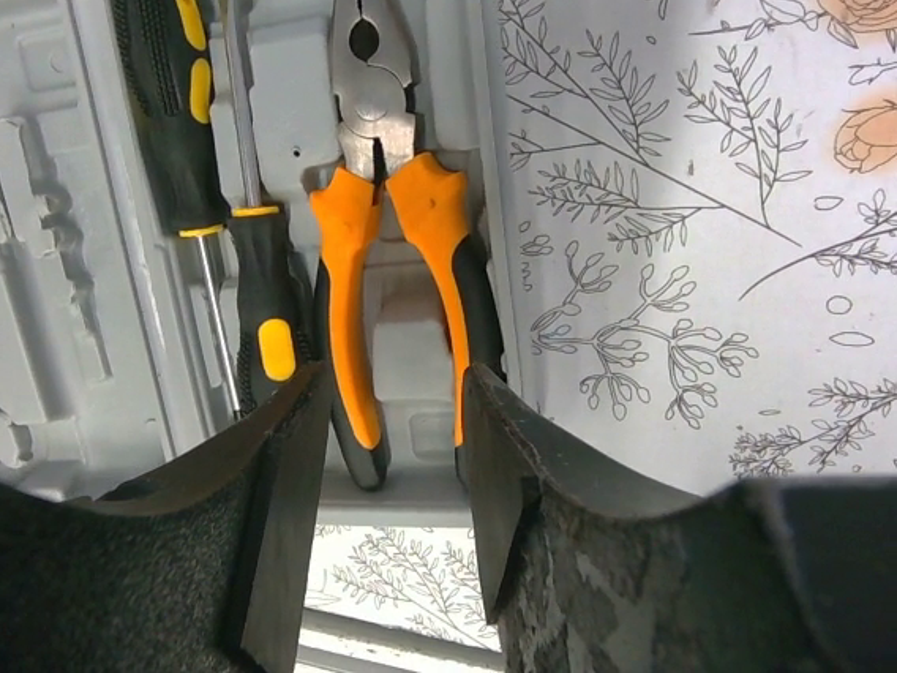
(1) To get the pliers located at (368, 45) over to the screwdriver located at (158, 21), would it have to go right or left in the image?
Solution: left
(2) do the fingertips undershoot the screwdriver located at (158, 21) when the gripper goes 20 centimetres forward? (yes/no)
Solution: no
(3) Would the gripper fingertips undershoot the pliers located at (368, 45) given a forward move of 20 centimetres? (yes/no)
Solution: no
